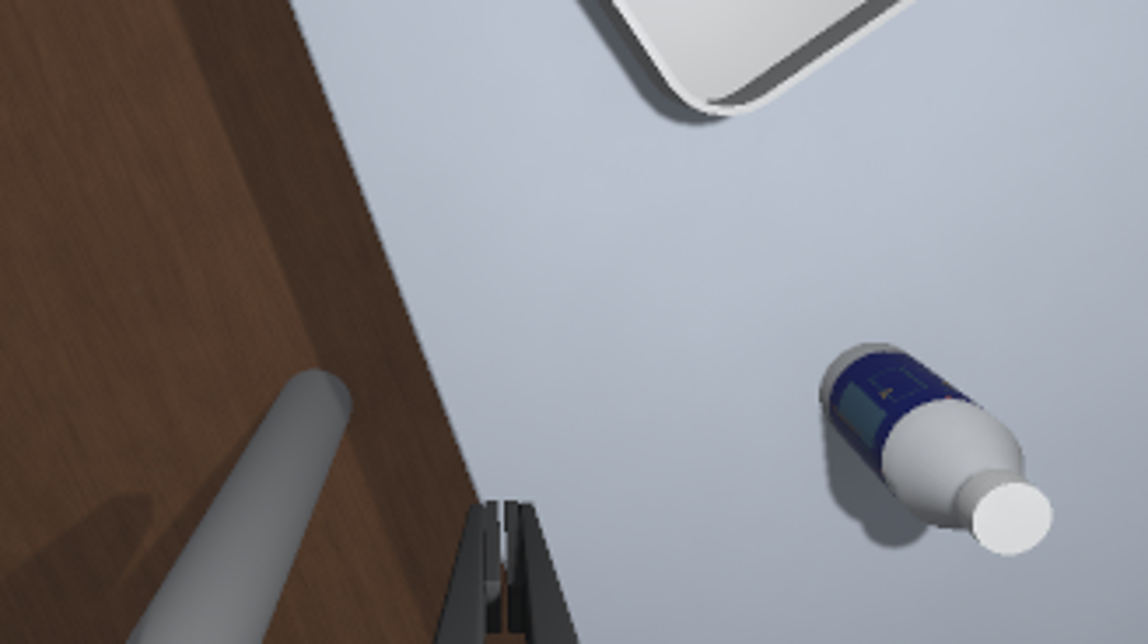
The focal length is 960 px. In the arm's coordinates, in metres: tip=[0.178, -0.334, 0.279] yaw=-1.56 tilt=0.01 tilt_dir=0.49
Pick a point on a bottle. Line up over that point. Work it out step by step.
Bottle: pixel (932, 446)
Where the gripper would land: (496, 201)
Gap right in the image ≈ 0.179 m
Gap up in the image ≈ -0.091 m
Image right, in the arm's axes = (cos(yaw), sin(yaw)) = (cos(-1.56), sin(-1.56)) = (0.011, -1.000)
Image up, in the arm's axes = (-sin(yaw), cos(yaw)) = (1.000, 0.011)
Move = gap right × image right + gap up × image up = 0.179 × (0.011, -1.000) + (-0.091) × (1.000, 0.011) = (-0.089, -0.180) m
Target = tip + move = (0.178, -0.334) + (-0.089, -0.180) = (0.089, -0.514) m
Length of the move = √((-0.089)² + (-0.180)²) = 0.201 m
Lined up before moving (within 0.02 m)? 0.201 ≥ 0.02, so no
